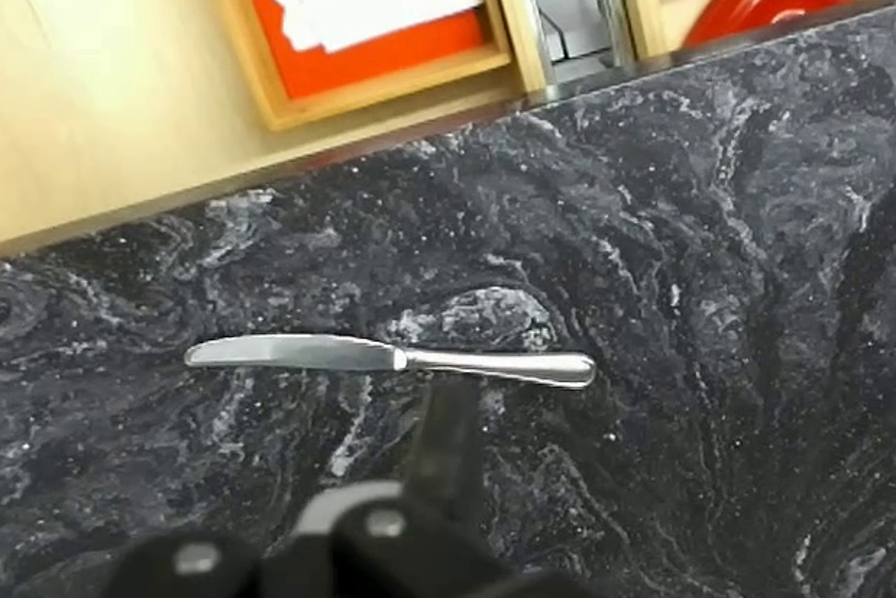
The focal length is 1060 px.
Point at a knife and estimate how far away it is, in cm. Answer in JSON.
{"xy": [265, 349], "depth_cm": 58.9}
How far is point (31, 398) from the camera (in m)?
0.578
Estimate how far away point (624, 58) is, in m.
0.675
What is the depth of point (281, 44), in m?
0.656
